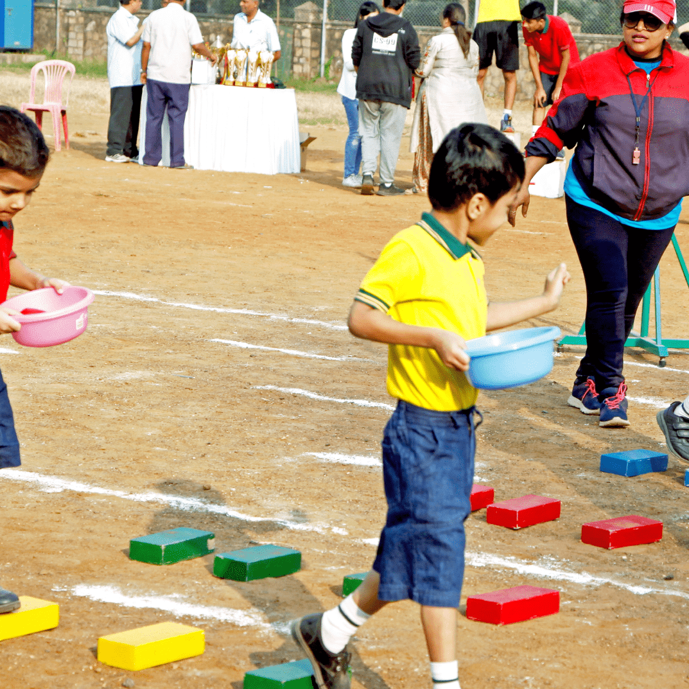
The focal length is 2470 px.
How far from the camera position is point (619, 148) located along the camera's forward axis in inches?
521

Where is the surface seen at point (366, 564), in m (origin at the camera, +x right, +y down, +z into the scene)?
(0.09, 0.83, 9.39)

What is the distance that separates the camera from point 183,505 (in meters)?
10.6

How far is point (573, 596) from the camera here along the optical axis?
9004 millimetres

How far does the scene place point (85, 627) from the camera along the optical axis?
8042 millimetres

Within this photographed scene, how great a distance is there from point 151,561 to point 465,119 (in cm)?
2064

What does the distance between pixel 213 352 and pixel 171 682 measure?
869 cm

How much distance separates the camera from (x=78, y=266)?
68.9ft

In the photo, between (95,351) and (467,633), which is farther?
(95,351)

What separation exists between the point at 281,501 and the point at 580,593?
80.3 inches

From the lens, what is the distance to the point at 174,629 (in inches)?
301

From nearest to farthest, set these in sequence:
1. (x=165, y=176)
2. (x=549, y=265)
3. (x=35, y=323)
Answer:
(x=35, y=323) → (x=549, y=265) → (x=165, y=176)

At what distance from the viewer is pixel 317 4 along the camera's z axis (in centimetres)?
5993

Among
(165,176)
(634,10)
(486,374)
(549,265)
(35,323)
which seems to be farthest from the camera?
(165,176)

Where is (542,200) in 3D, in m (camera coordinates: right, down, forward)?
(2.70, -1.96, 33.64)

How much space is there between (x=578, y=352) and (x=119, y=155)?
769 inches

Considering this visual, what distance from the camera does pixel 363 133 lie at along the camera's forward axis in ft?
102

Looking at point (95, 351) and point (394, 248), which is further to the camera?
point (95, 351)

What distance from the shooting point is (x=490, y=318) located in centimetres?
705

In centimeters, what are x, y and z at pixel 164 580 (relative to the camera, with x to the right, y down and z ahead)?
(-65, 85, 891)

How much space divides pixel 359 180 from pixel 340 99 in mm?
22496

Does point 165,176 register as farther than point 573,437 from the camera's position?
Yes

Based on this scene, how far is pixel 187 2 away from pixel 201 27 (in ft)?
3.59
